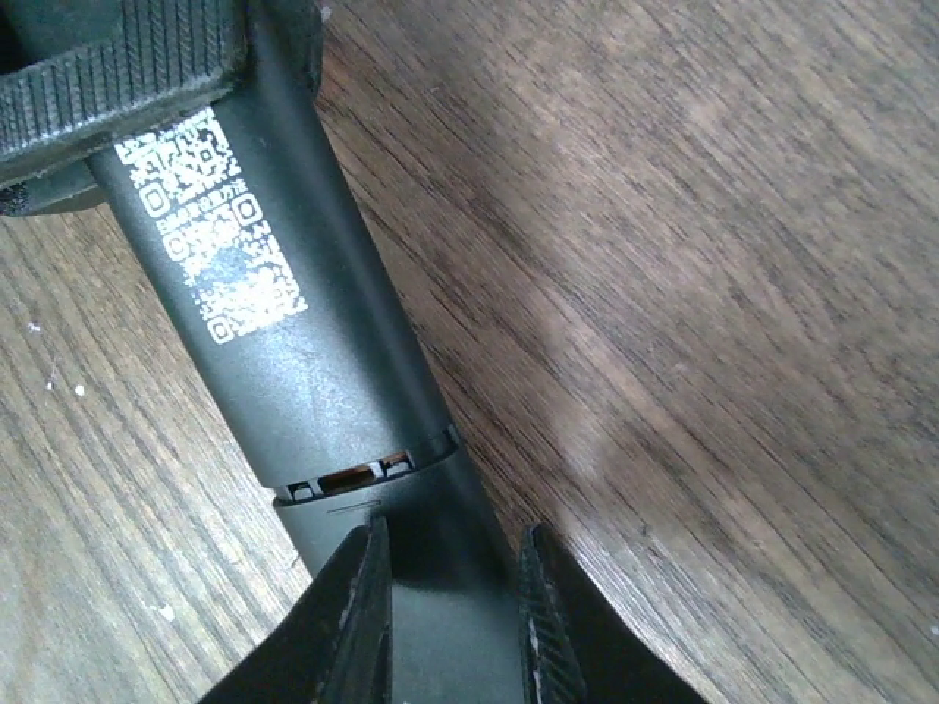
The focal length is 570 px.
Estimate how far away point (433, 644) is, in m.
0.101
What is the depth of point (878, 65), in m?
0.085
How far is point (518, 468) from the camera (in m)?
0.114
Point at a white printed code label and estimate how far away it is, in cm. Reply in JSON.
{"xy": [184, 167], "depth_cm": 8.3}
